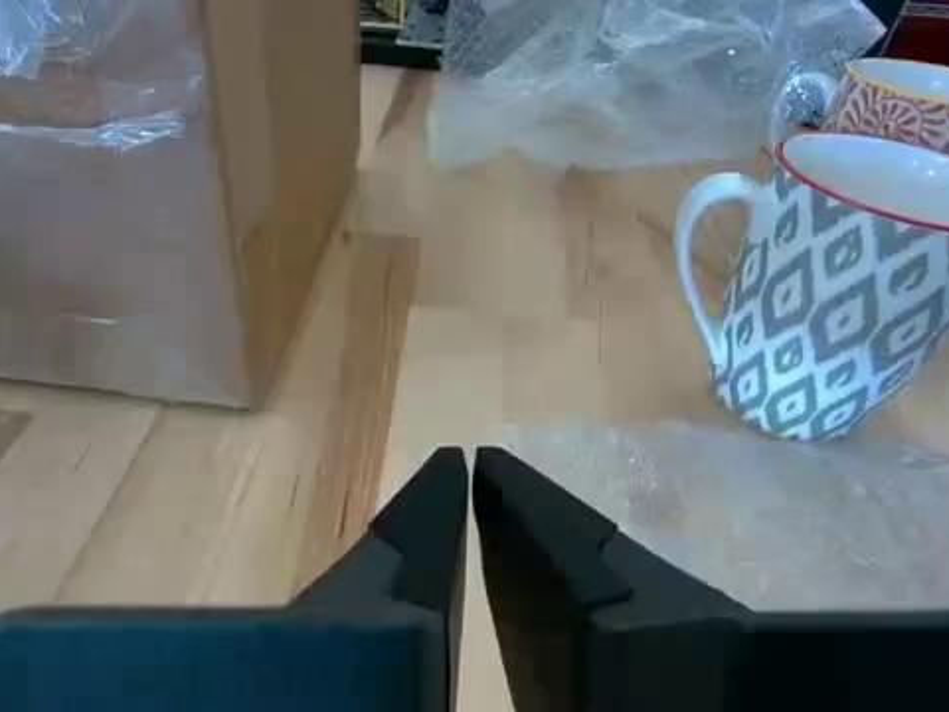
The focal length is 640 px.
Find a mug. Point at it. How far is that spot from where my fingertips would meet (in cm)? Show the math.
Where the fingertips would meet: pixel (472, 474), depth ≈ 11.0 cm
Mug: pixel (892, 228), depth ≈ 20.0 cm
Ahead = object depth - fingertip depth = 20.0 - 11.0 = 9.0 cm
Right of the fingertips ≈ 14.1 cm
Down from the fingertips ≈ -6.1 cm
Straight-line distance = √(ahead² + right² + down²) = √(9.0² + 14.1² + (-6.1)²) = 17.8 cm
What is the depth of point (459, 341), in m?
0.30
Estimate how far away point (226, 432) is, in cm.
24.9
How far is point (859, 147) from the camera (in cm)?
24.7
